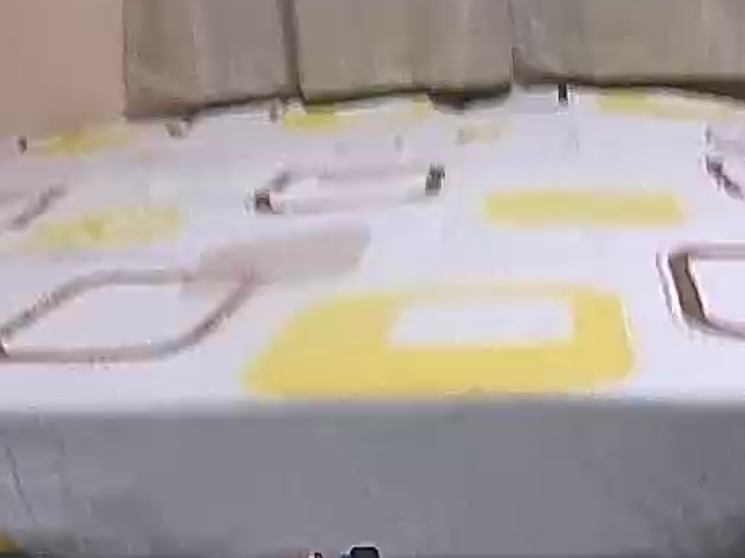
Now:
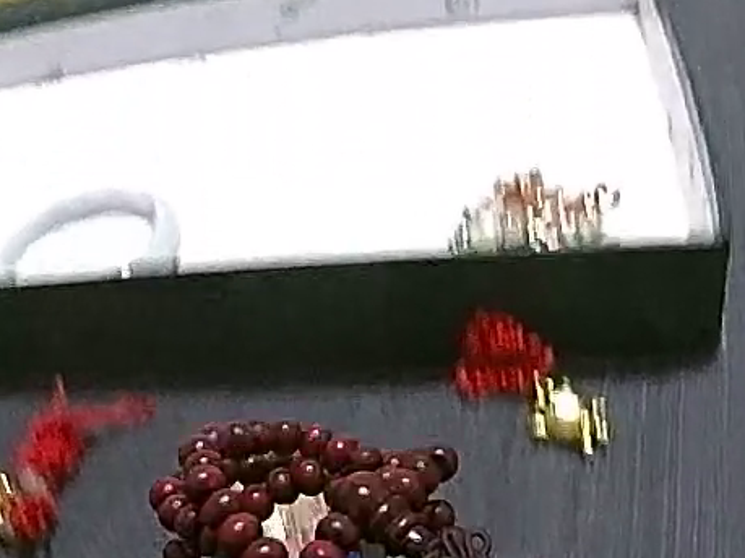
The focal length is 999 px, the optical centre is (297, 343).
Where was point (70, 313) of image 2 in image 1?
out of view
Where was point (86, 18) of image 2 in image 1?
out of view
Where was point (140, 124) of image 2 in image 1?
out of view
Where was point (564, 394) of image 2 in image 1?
out of view
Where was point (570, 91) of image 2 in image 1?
out of view
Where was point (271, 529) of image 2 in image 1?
out of view
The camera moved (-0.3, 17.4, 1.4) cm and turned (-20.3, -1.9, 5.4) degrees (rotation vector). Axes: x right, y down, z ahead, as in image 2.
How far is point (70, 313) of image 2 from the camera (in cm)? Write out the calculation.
In image 1: out of view, so can't triangulate
Depth: about 27.1 cm
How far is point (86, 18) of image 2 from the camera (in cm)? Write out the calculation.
In image 1: out of view, so can't triangulate
Depth: about 43.8 cm
